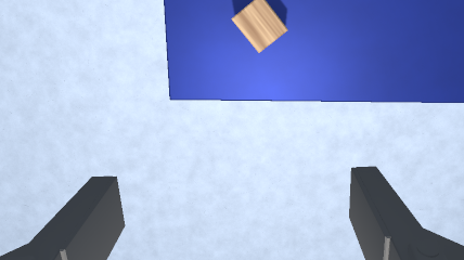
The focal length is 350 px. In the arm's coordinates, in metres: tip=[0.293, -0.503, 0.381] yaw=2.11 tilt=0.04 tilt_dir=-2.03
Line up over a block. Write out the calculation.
Block: at (259, 24)
Spot straight below the gripper: (256, 52)
Offset right in the picture ≈ 0.005 m
Offset up in the picture ≈ 0.036 m
Picture right, in the arm's axes = (cos(yaw), sin(yaw)) = (cos(2.11), sin(2.11)) = (-0.513, 0.858)
Picture up, in the arm's axes = (-sin(yaw), cos(yaw)) = (-0.858, -0.513)
Move = offset right × picture right + offset up × picture up = 0.005 × (-0.513, 0.858) + 0.036 × (-0.858, -0.513) = (-0.033, -0.014) m
Goal = tip + move = (0.293, -0.503) + (-0.033, -0.014) = (0.260, -0.517) m
Length of the move = √((-0.033)² + (-0.014)²) = 0.036 m
Lined up before the move (within 0.02 m)? 0.036 ≥ 0.02, so no
